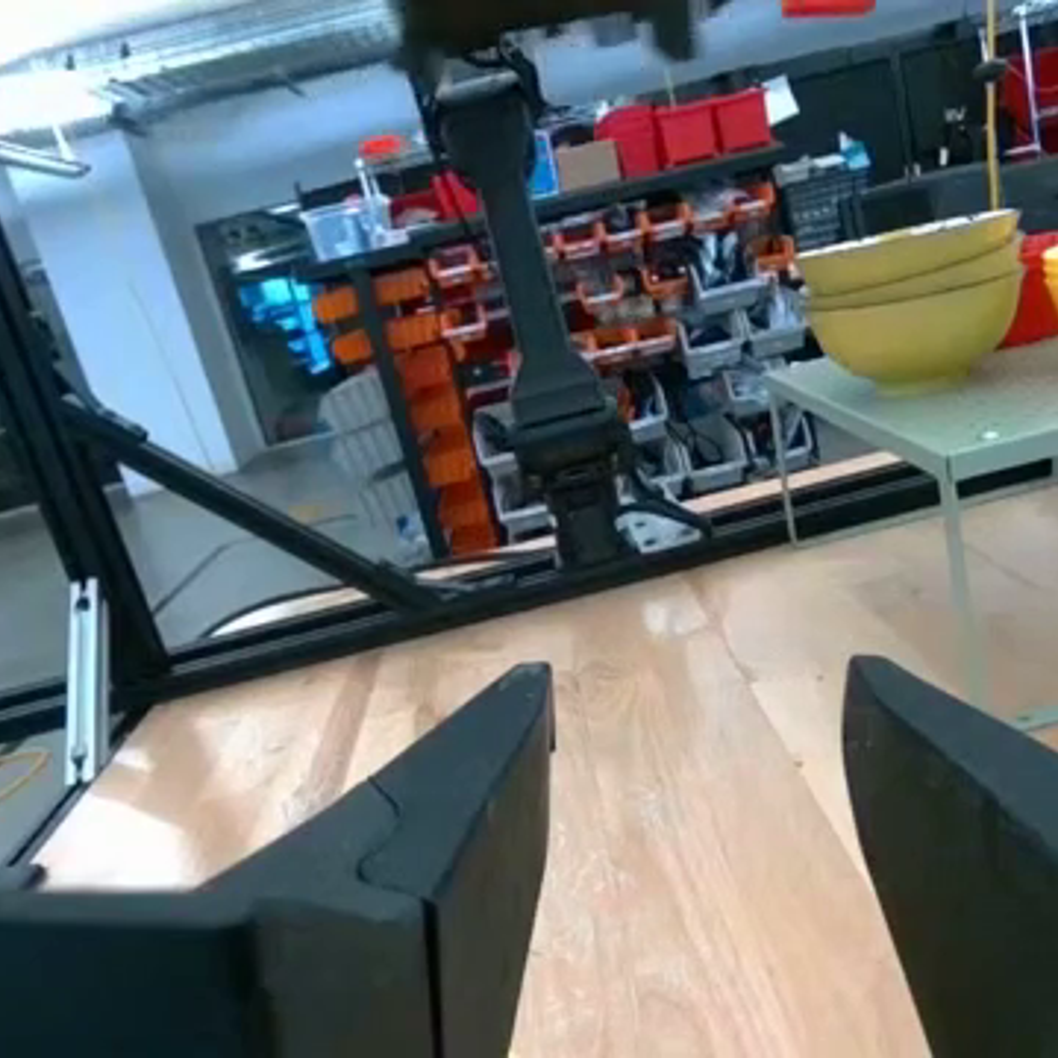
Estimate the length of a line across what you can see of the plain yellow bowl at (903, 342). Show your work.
Actual size ≈ 9.1 cm
Edge pixels: (831, 357), (1009, 321)
Size in the image = √((1009 - 831)² + (357 - 321)²) = 182 px
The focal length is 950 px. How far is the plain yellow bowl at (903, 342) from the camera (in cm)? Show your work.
Distance = focal length · actual size / size in the image = 950 · 9.1 / 182 = 47.5 cm
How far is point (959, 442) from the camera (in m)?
0.410
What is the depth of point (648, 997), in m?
0.334
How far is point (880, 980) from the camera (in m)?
0.317
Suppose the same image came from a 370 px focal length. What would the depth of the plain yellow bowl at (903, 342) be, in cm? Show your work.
Distance = focal length · actual size / size in the image = 370 · 9.1 / 182 = 18.5 cm
